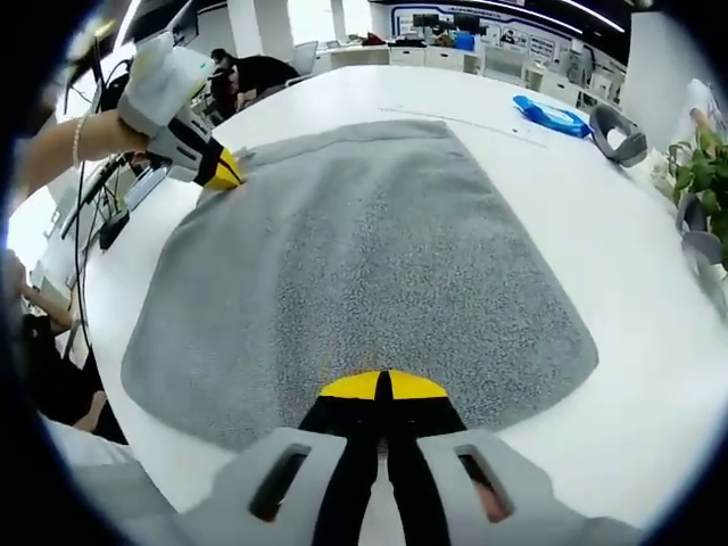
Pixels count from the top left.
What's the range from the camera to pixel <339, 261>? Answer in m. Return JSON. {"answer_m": 0.165}
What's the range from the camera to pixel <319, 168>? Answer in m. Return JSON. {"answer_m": 0.236}
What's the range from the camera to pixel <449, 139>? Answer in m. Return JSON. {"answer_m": 0.267}
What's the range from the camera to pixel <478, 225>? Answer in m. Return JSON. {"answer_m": 0.178}
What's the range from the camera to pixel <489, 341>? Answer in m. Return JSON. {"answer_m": 0.124}
